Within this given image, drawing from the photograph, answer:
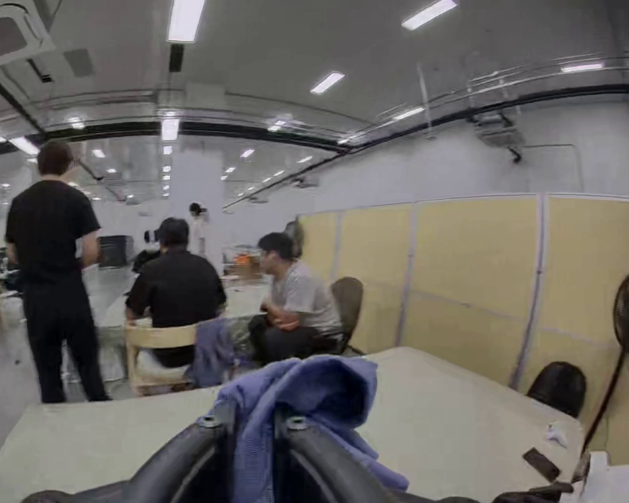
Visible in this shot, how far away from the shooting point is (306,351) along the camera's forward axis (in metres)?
1.525

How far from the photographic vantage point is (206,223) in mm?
6144

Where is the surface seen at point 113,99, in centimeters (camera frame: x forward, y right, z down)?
(422.5, -405.1, -350.0)

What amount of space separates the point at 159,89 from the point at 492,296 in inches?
270.57

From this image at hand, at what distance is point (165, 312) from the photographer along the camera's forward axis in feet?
3.848

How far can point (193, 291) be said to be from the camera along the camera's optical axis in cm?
126.2

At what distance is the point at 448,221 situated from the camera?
5.729ft

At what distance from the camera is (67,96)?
13.557 ft

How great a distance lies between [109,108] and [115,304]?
4996 millimetres

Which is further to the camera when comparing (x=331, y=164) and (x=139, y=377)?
(x=331, y=164)

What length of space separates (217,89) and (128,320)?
6878 millimetres

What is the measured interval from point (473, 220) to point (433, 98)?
542.0 cm

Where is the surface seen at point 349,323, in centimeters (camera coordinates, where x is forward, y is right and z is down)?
(174.6, 23.9, 46.1)

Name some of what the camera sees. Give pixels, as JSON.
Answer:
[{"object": "blue cloth", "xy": [255, 463]}]

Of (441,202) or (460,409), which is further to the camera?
(441,202)

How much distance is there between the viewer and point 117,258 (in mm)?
6609

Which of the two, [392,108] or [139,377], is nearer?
[139,377]

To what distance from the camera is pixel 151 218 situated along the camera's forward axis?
6827 millimetres
